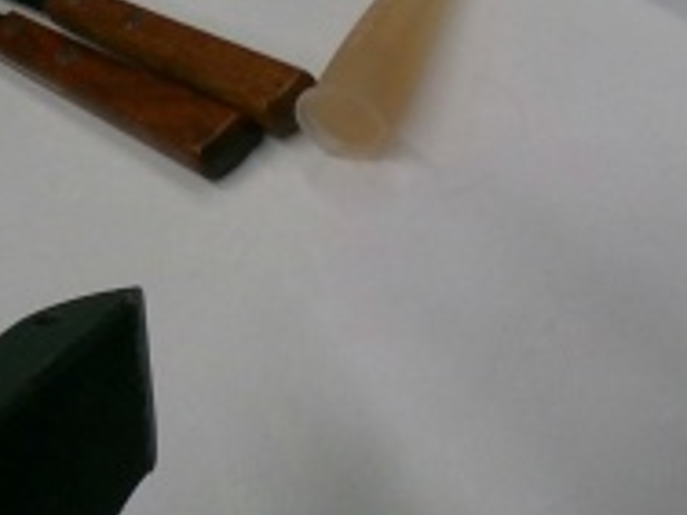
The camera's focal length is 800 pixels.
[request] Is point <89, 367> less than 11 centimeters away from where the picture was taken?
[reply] yes
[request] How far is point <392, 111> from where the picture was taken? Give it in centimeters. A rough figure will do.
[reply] 17 centimeters
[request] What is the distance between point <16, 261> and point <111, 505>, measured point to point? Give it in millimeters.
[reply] 111 millimeters
